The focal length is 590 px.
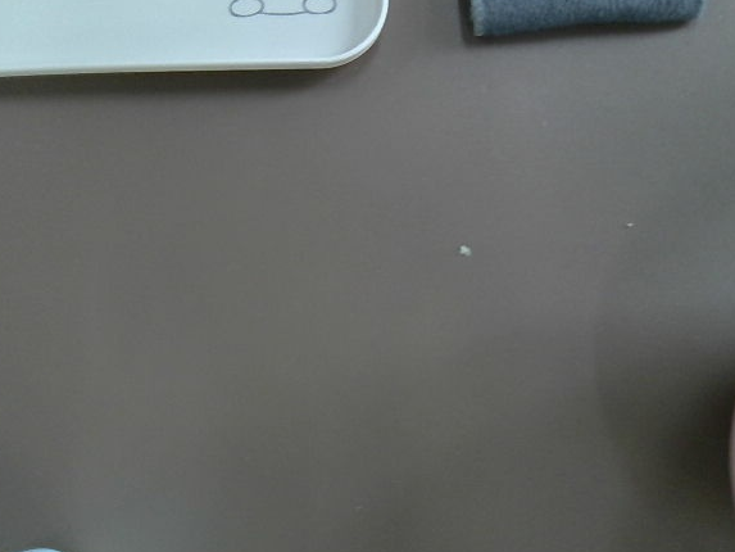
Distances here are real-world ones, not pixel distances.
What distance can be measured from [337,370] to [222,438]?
0.217ft

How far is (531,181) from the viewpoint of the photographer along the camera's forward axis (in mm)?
303

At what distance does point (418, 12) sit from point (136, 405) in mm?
255

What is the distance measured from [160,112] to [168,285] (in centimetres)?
9.7

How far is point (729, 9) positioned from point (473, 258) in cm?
19.1

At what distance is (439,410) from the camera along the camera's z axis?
0.29 metres

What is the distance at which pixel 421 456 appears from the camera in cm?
28.7

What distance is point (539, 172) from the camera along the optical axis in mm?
304

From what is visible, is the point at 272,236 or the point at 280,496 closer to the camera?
the point at 280,496

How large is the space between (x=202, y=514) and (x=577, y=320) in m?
0.21

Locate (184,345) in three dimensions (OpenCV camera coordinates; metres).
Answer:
(-0.094, 0.036, 0.305)

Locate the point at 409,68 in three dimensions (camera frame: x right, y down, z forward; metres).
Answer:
(0.023, -0.111, 0.317)

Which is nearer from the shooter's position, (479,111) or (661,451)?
(661,451)

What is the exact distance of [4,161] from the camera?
32.9cm

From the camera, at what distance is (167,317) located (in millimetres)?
307

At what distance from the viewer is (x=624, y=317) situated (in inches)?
11.39

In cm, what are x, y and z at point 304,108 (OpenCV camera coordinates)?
(-3.4, -9.0, 31.9)

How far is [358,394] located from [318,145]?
132 millimetres

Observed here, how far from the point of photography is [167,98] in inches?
12.85

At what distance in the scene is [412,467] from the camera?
287 millimetres

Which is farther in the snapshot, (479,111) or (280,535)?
(479,111)
